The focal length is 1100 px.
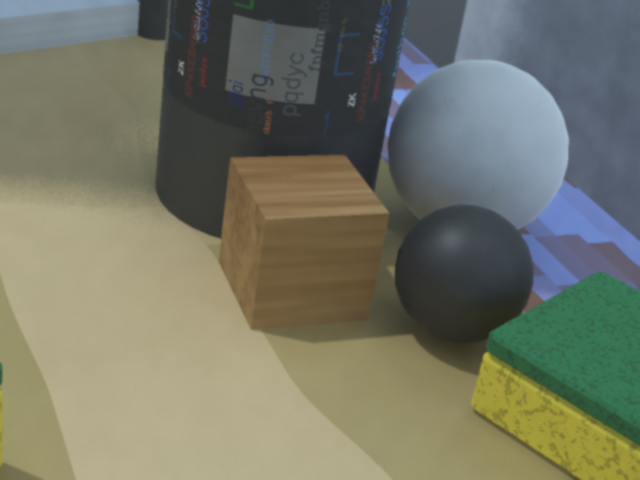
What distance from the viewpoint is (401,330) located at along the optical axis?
32.2 cm

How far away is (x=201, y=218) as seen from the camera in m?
0.353

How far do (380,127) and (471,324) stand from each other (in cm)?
8.3

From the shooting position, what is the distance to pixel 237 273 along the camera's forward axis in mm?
322

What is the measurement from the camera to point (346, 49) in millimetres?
323

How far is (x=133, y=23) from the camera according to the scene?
49.5 cm

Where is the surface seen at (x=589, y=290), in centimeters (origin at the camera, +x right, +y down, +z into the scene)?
(7.6, 1.4, 30.7)

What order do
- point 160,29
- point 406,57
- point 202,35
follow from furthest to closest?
point 406,57 > point 160,29 > point 202,35

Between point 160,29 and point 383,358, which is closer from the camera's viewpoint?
point 383,358

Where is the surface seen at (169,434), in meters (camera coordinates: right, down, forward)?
(-0.037, 0.048, 0.269)

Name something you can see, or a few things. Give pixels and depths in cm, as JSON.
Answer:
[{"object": "ball", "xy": [478, 142], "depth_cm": 33.8}]

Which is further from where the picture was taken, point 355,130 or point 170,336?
point 355,130

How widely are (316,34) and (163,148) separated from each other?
0.072 m

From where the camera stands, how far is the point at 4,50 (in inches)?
18.06

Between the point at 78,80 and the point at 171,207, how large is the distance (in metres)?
0.112

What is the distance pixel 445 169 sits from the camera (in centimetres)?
34.2

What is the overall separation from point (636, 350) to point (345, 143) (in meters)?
0.111

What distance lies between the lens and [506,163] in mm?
339
